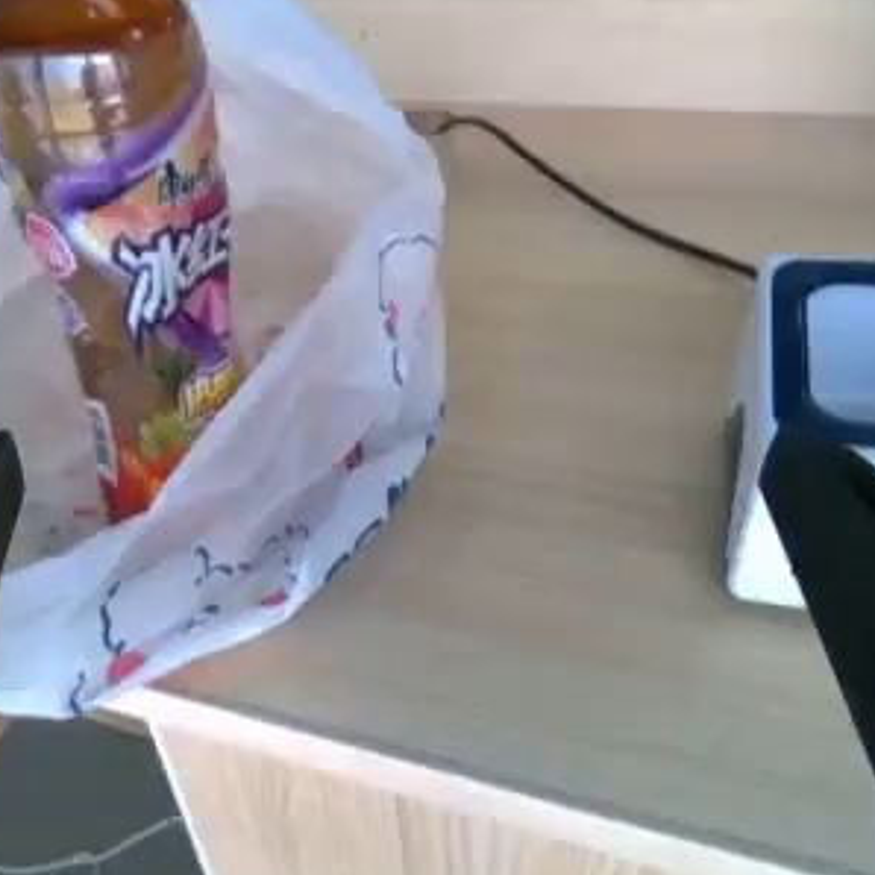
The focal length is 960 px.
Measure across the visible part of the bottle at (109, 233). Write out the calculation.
Physical span ≈ 5.4 cm
Endpoints: (37, 254), (226, 199)
Apparent span = √((226 - 37)² + (254 - 199)²) = 197 px
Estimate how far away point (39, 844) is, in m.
1.310
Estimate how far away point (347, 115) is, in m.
0.386
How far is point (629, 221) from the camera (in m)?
0.497
